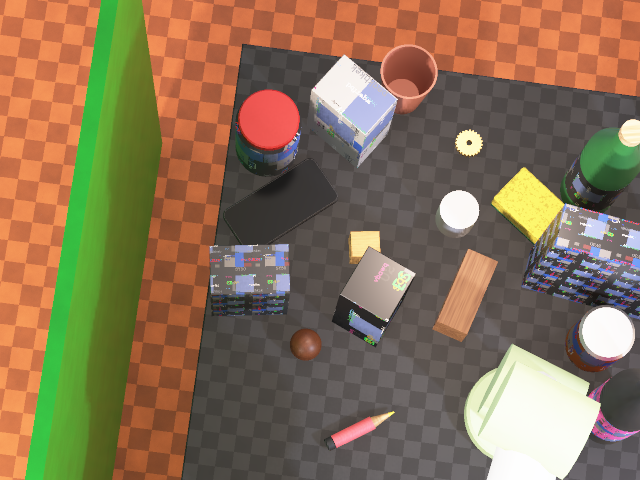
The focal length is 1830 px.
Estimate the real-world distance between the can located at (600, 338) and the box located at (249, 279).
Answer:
About 0.46 m.
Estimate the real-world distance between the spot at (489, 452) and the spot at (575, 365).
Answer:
About 0.17 m.
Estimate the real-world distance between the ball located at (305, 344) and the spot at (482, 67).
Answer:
About 0.96 m.
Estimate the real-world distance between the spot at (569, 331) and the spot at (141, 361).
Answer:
About 0.89 m.
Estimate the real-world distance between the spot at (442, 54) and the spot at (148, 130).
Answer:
About 0.63 m.
